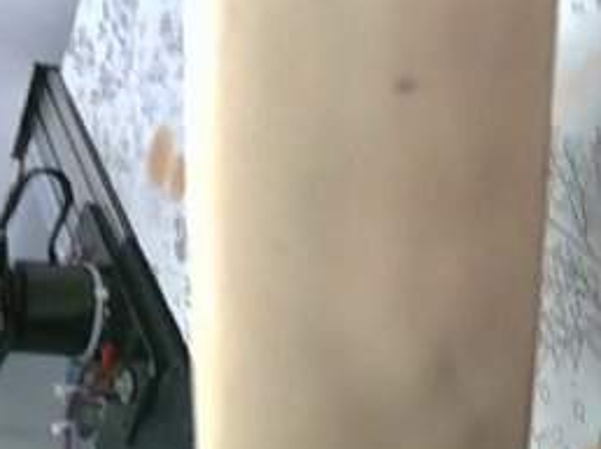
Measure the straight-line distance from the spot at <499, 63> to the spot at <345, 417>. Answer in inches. 0.9 in
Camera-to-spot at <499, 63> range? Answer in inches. 2.1 in
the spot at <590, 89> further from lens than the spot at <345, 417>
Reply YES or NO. YES
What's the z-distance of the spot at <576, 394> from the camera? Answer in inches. 10.6 in
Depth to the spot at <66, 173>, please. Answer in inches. 30.3 in
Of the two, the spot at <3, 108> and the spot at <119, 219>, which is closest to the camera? the spot at <119, 219>
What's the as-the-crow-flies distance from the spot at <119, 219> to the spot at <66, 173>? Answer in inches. 5.7 in
